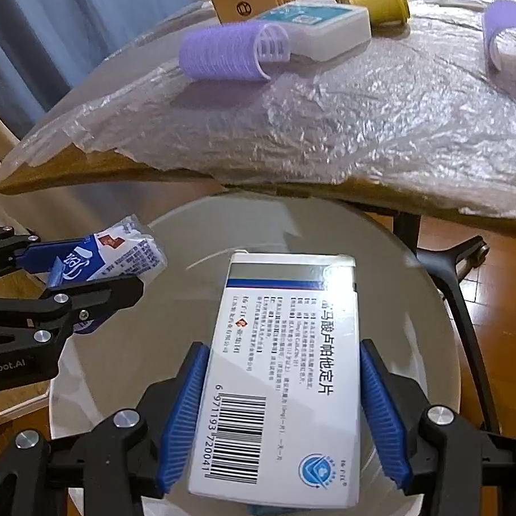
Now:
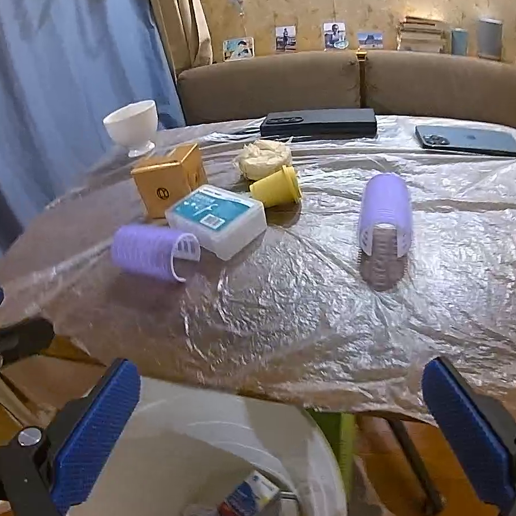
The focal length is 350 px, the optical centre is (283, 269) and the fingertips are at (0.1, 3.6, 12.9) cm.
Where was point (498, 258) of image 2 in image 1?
out of view
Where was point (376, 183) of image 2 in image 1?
[499, 5]
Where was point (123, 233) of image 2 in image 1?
[195, 36]
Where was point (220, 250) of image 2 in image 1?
[316, 50]
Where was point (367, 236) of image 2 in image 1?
[499, 44]
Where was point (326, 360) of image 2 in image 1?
[468, 156]
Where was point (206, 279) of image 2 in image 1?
[297, 76]
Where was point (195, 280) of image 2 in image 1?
[283, 77]
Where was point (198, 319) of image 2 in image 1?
[287, 110]
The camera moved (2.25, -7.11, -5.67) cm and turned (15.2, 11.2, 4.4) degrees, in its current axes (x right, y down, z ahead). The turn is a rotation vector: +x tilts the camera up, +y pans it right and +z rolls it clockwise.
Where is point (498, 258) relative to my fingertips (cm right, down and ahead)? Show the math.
Same point in image 1: out of view, so can't triangulate
Depth ≈ 24.3 cm
Right of the camera ≈ 17.2 cm
Down from the camera ≈ -0.9 cm
From the fingertips = (right, down, depth) - fingertips = (17.2, -0.9, 24.3) - (0.1, 3.6, 12.9) = (17.1, -4.5, 11.4) cm
Would closing now pinch that exact spot? no
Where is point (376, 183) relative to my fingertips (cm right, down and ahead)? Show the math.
Same point in image 1: (499, 5)
Lens distortion: too large to triangulate
Depth ≈ 28.1 cm
Right of the camera ≈ 7.8 cm
Down from the camera ≈ -7.3 cm
From the fingertips = (right, down, depth) - fingertips = (7.8, -7.3, 28.1) - (0.1, 3.6, 12.9) = (7.7, -10.9, 15.2) cm
Would closing now pinch that exact spot? no
